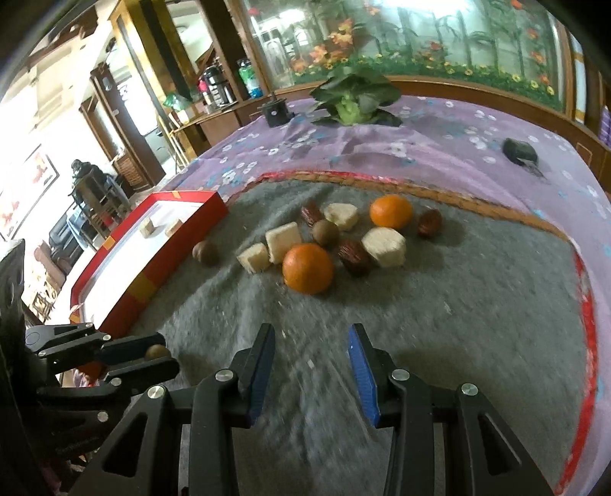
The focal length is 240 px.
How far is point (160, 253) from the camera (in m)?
0.21
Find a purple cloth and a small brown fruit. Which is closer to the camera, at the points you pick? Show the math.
Purple cloth: at (431, 148), depth: about 22.8 cm
Small brown fruit: at (325, 233), depth: about 17.8 cm
Comparison: 17.8 < 22.8
Answer: small brown fruit
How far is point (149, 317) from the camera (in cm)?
19.4
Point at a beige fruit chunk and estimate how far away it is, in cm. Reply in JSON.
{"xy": [382, 243], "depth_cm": 15.9}
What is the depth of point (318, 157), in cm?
30.6
